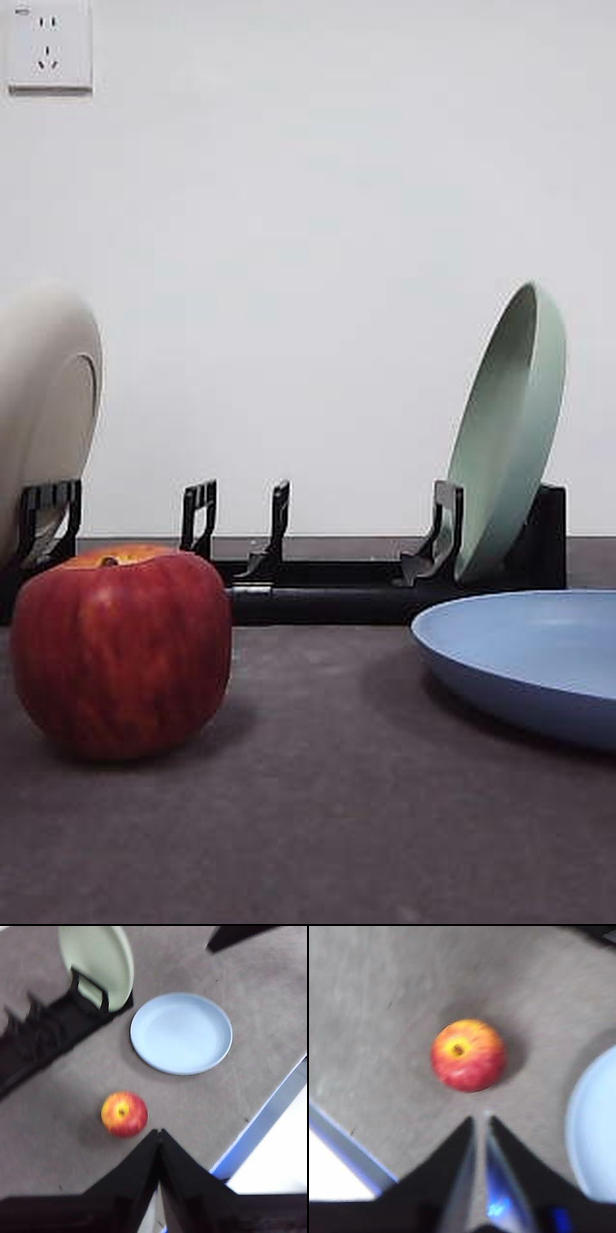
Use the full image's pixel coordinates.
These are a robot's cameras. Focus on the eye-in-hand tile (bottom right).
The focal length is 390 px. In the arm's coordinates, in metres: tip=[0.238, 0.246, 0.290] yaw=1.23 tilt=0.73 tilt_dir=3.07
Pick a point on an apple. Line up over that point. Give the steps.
Apple: at (469, 1054)
Going straight down, the gripper lands at: (543, 1164)
Error right in the picture ≈ -0.062 m
Error up in the picture ≈ 0.097 m
Picture right, in the arm's axes = (cos(yaw), sin(yaw)) = (cos(1.23), sin(1.23)) = (0.334, 0.942)
Picture up, in the arm's axes = (-sin(yaw), cos(yaw)) = (-0.942, 0.334)
Move = error right × picture right + error up × picture up = -0.062 × (0.334, 0.942) + 0.097 × (-0.942, 0.334) = (-0.112, -0.026) m
Goal = tip + move = (0.238, 0.246) + (-0.112, -0.026) = (0.126, 0.220) m
Length of the move = √((-0.112)² + (-0.026)²) = 0.115 m
Already lined up (within 0.02 m)? 0.115 ≥ 0.02, so no
